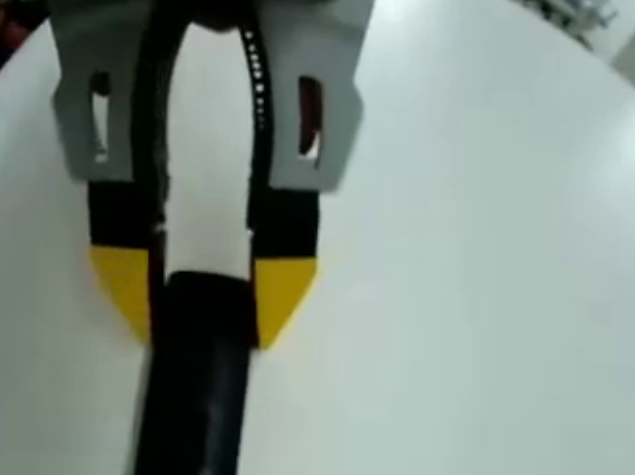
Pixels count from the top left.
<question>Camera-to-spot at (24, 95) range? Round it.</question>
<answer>8 in</answer>
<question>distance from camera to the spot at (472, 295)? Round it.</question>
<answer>8 in</answer>
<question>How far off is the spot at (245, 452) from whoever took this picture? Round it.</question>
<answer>6 in</answer>
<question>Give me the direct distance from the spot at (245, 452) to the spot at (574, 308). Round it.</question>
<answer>9 in</answer>
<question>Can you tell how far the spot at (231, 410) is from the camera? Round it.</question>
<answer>5 in</answer>
